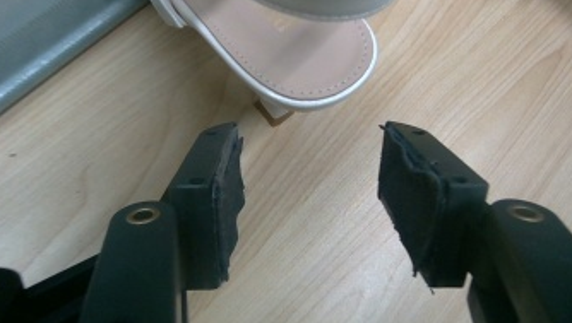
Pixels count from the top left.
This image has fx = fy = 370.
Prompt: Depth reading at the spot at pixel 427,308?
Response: Its depth is about 175 millimetres.

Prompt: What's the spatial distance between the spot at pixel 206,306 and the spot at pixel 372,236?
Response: 84 millimetres or so.

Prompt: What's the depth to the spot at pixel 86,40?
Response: I'd estimate 182 millimetres.

